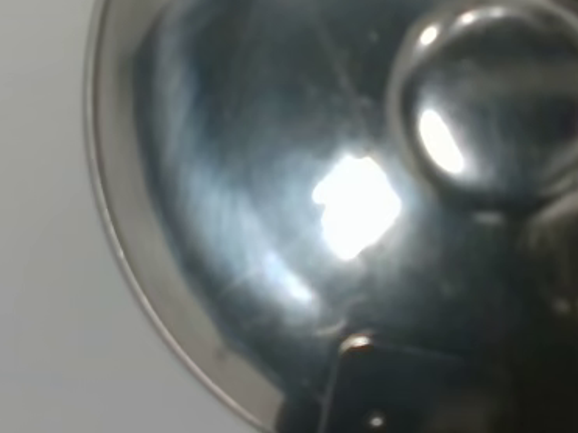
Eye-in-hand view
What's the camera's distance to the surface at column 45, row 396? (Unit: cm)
27.1
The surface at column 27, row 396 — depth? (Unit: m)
0.272
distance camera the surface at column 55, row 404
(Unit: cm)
27.0
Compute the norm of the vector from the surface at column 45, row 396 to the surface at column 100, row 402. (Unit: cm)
1.6
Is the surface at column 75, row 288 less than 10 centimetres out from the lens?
No
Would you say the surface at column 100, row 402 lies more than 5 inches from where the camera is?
Yes
